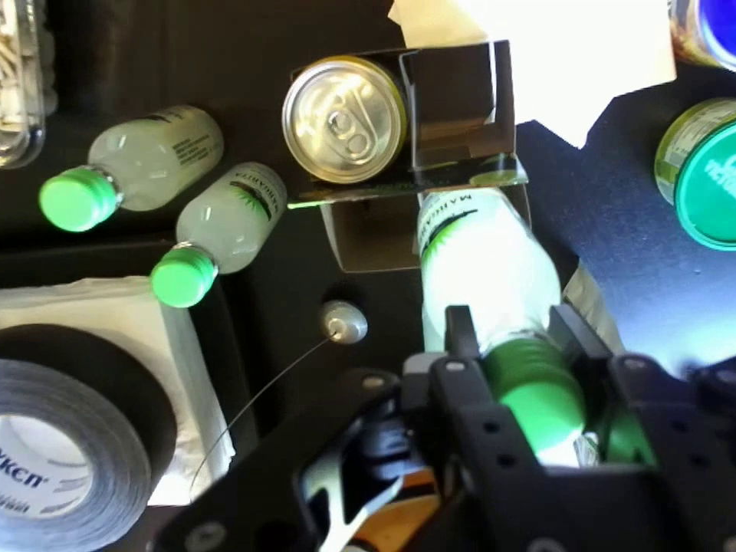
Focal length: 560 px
* **the can physical width (millimetres):** 57
* **3D distance between the pale bottle at (x=486, y=261) and the can at (x=344, y=118) (millimetres):** 112
* **camera-to-pale bottle distance (millimetres):** 194
